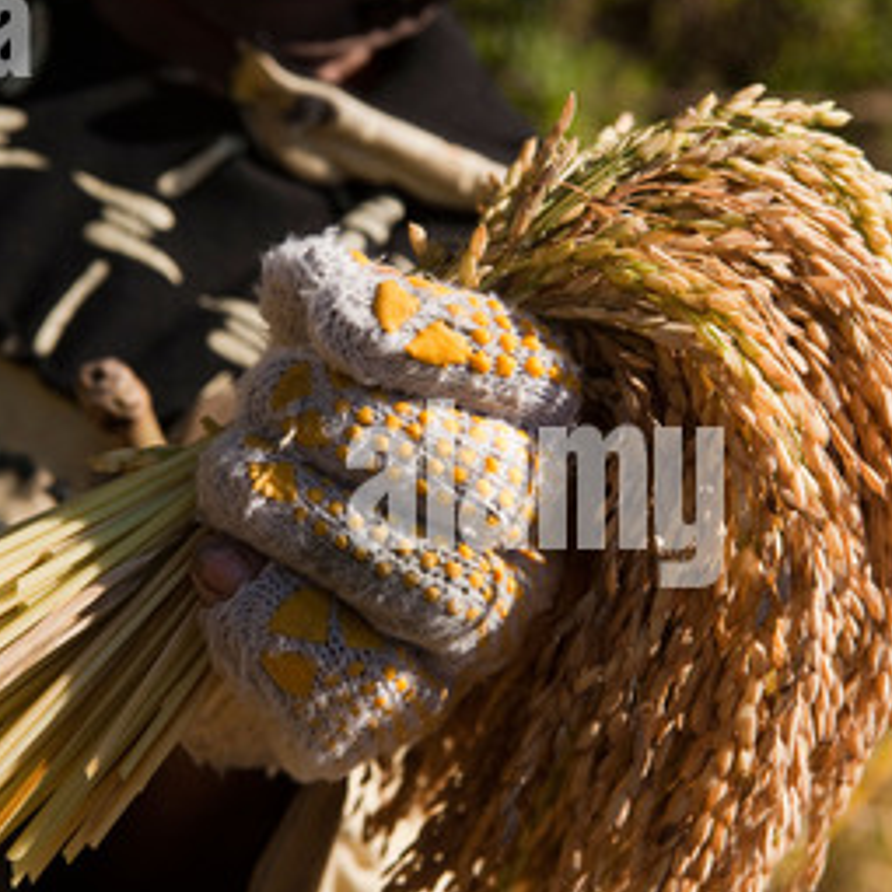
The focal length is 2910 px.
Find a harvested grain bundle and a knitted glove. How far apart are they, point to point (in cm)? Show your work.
Harvested grain bundle: pixel (795, 603), depth ≈ 55.1 cm
Knitted glove: pixel (369, 522), depth ≈ 54.3 cm
Offset across the image ≈ 8.2 cm
Depth offset = 55.1 - 54.3 = 0.8 cm
Straight-line distance = sqrt(offset across the image^2 + depth offset^2) = sqrt(8.2^2 + 0.8^2) = 8.2 cm
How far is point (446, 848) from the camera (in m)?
0.600
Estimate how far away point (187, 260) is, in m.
0.683
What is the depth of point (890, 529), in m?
0.560
